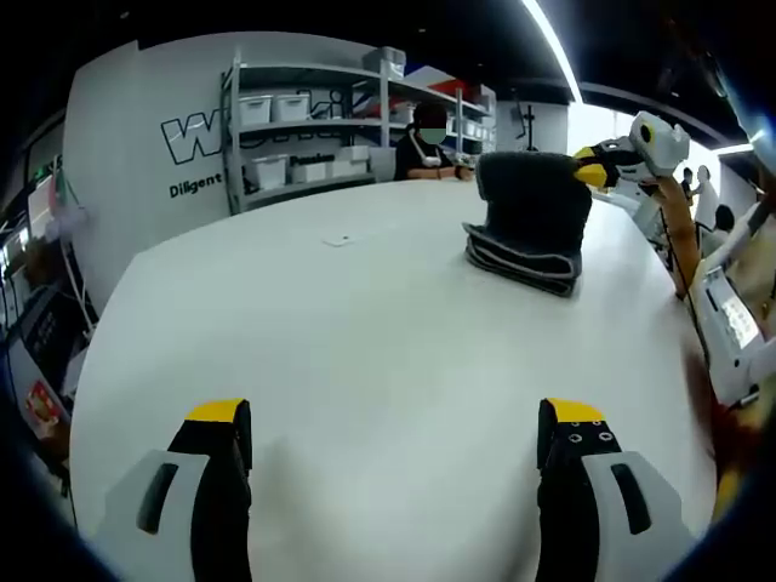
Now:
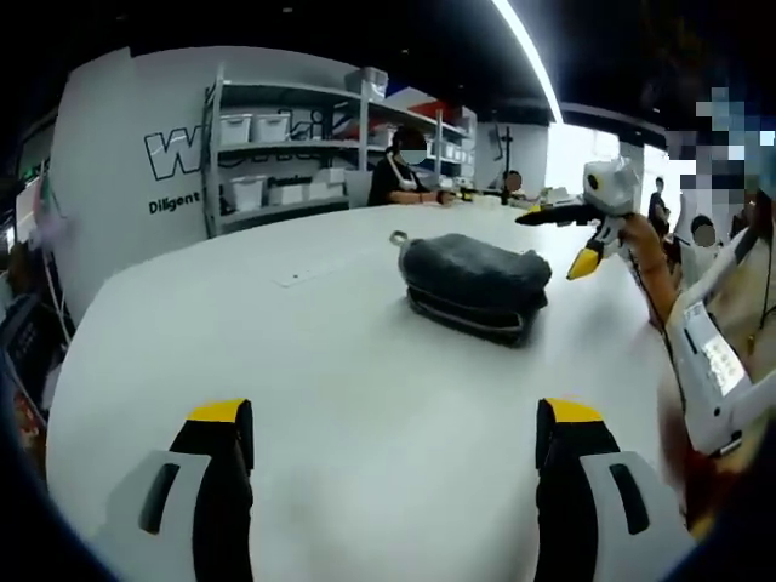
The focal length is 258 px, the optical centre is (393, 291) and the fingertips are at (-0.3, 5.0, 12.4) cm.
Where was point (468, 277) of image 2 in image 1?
[520, 226]
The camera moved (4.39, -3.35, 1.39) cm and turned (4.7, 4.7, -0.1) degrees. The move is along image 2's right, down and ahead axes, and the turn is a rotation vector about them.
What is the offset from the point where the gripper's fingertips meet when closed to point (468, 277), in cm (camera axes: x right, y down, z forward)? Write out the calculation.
In image 1: (520, 226)
Lens distortion: too large to triangulate
Depth by eye: about 25.1 cm
Right of the camera: about 7.6 cm
Down from the camera: about -1.5 cm
From the fingertips = (right, down, depth) - fingertips = (7.6, -1.5, 25.1) - (-0.3, 5.0, 12.4) = (7.9, -6.5, 12.7) cm
Would closing now pinch that exact spot? no
